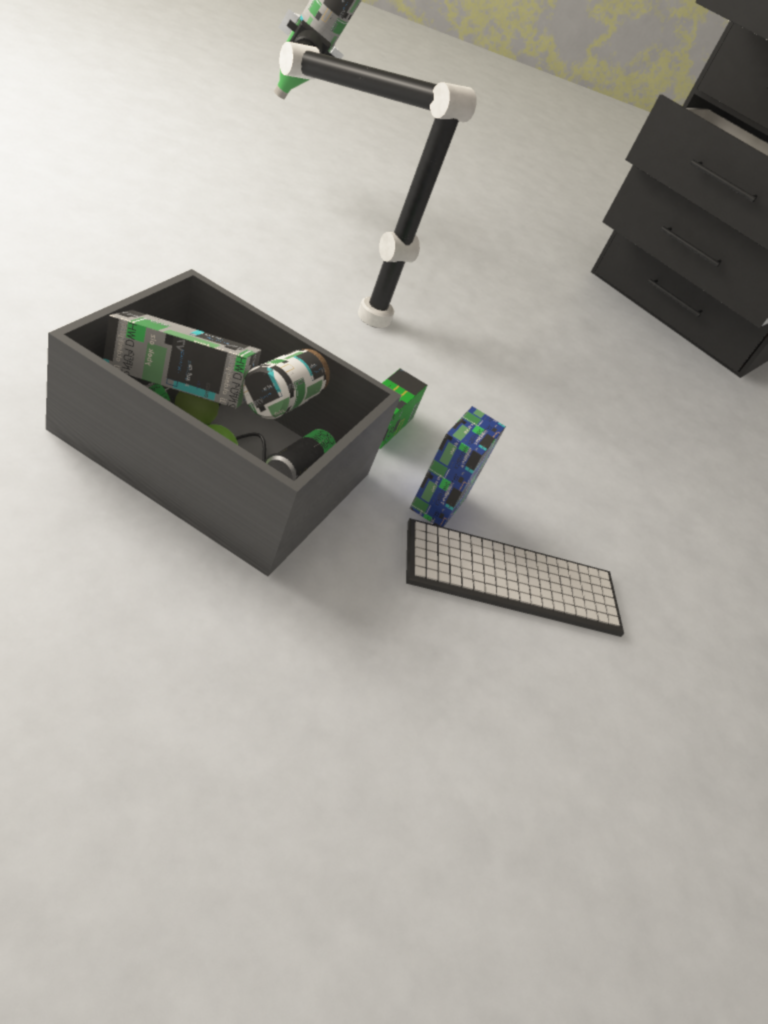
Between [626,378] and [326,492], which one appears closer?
[326,492]

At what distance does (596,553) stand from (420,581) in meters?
0.374

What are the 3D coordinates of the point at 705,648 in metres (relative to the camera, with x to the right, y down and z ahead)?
(0.524, 0.223, 1.265)

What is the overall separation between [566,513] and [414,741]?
0.590m

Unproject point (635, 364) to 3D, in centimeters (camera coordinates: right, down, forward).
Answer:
(61.8, -36.3, 190.6)

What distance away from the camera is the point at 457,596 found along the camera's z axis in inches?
45.96

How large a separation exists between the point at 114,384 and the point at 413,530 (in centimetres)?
48.8

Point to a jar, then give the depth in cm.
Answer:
[285,383], 105.7 cm

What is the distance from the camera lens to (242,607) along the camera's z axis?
1.028 metres

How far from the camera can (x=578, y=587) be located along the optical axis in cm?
124.3

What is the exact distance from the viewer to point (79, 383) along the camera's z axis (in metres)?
1.047

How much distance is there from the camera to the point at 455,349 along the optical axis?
5.499 feet

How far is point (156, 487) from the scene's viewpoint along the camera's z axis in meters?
1.087

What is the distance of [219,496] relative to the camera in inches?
40.78

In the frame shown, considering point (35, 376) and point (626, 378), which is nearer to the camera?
point (35, 376)

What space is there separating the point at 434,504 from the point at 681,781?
0.532 metres

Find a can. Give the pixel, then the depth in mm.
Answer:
(302, 453), 1128 mm

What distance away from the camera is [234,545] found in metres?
1.075

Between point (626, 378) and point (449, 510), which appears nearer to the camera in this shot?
point (449, 510)
